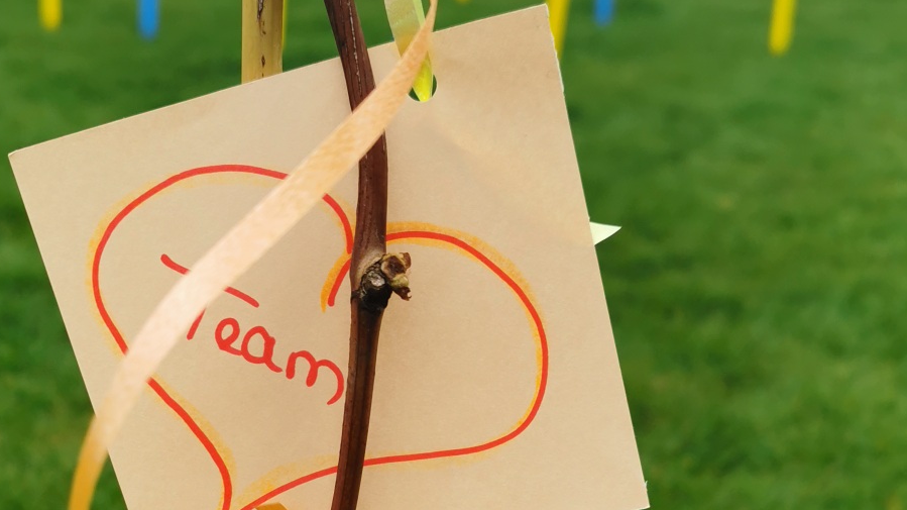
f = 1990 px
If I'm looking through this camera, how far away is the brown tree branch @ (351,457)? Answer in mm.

about 364 millimeters

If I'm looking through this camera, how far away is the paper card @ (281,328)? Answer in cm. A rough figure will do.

about 38 centimeters

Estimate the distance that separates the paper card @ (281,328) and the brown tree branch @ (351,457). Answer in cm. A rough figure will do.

about 3 centimeters

